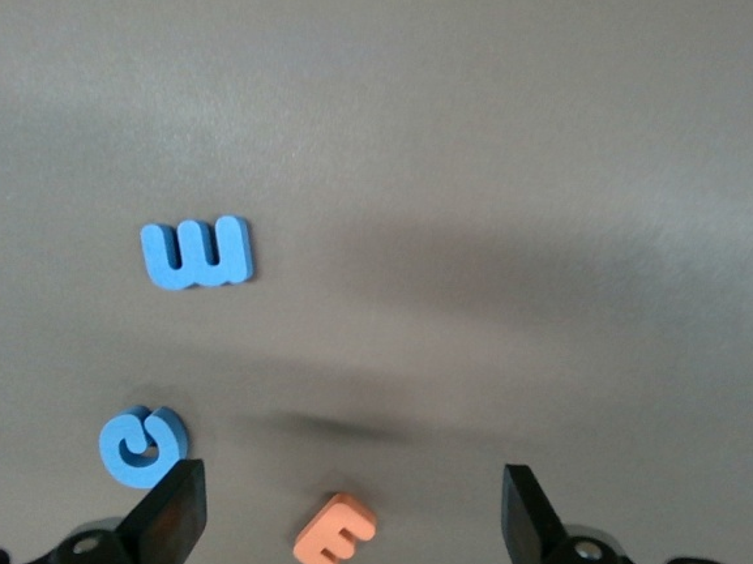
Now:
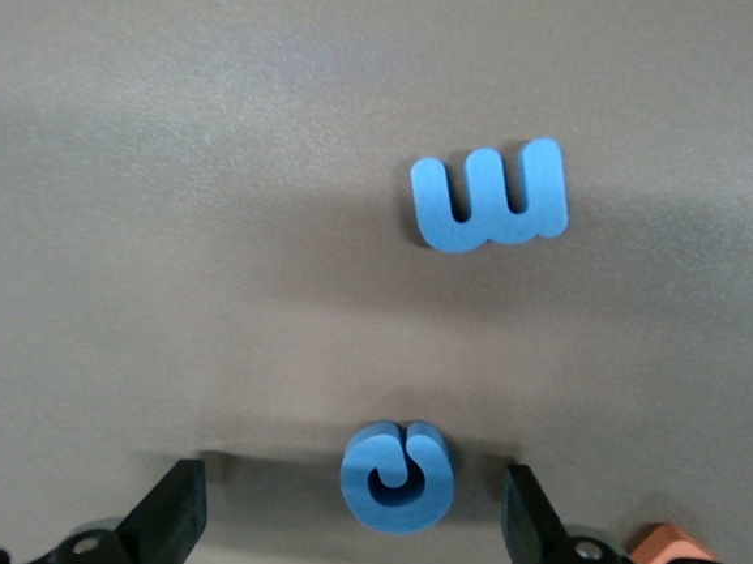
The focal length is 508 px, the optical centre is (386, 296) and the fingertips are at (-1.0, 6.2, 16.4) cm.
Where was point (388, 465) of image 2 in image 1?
[133, 436]
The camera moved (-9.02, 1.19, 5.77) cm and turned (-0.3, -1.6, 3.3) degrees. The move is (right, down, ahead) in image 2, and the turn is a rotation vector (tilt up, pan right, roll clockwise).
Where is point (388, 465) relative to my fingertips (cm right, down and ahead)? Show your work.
Match in image 1: (133, 436)
Lens distortion: small
With the camera's turn undone = (133, 436) rotated by (0.3, 1.6, -3.3) degrees = (159, 445)
Disparity in x = 159 - 388 = -229 px
Pixels from centre = 159 - 386 = -227 px
Depth = (focal length × move right - pixels from centre × move ahead) / disparity = (508 × (-9.02) - (-227) × 5.77) / (-229) = (-4582.16 - (-1309.79)) / (-229) = -3272.37 / (-229) = 14.3 cm
Right of the camera = (x - centre x) × depth / focal length = (388 - 386) × 14.3 / 508 = 0.1 cm
Down from the camera = (y - centre y) × depth / focal length = (465 - 296) × 14.3 / 508 = 4.8 cm
Offset = (right, down, depth) - fingertips = (0.1, 4.8, 14.3) - (-1.0, 6.2, 16.4) = (1.1, -1.4, -2.1) cm
Is that point where the fingertips would close? maybe
